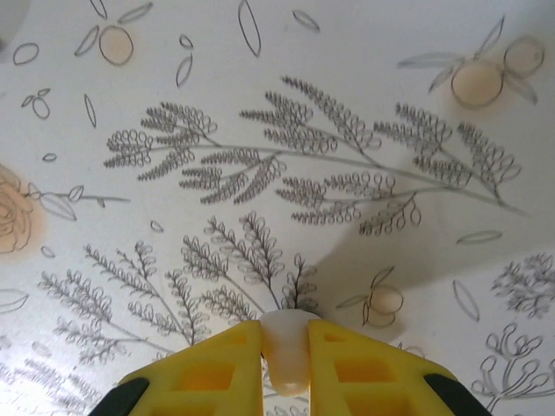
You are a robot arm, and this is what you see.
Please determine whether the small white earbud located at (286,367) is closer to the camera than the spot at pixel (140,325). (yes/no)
yes
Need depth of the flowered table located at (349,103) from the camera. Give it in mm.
84 mm
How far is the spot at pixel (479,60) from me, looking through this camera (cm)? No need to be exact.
8 cm
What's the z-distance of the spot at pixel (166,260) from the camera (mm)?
102 mm
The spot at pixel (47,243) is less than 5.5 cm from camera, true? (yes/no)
no
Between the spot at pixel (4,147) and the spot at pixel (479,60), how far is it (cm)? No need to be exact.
13 cm
